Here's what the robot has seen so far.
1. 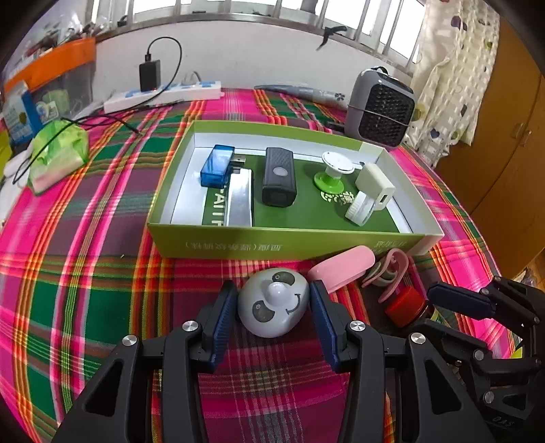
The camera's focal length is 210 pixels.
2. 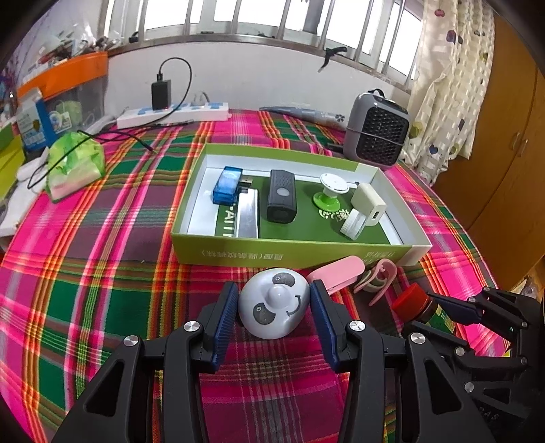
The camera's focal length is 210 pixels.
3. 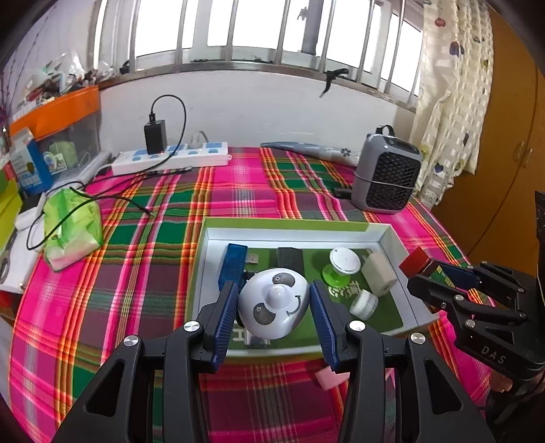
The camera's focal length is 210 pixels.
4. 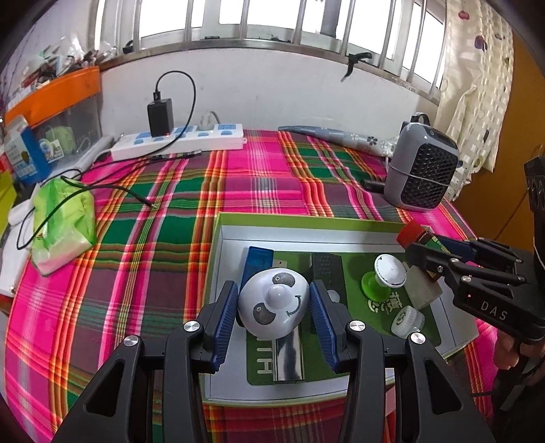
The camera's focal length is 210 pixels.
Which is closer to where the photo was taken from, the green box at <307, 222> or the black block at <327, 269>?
The black block
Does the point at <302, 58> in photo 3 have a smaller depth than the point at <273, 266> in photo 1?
No
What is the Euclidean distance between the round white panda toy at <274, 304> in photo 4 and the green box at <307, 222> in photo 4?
10.1 cm
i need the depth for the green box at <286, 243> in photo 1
12.9 cm
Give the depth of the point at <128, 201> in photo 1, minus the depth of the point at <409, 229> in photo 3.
-16.5 cm
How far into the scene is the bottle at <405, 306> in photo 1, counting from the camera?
11.5 cm
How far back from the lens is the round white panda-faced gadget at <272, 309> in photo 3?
10.6 cm
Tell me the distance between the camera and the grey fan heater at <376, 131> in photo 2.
28.8 cm
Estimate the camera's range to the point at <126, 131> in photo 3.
45.8 cm
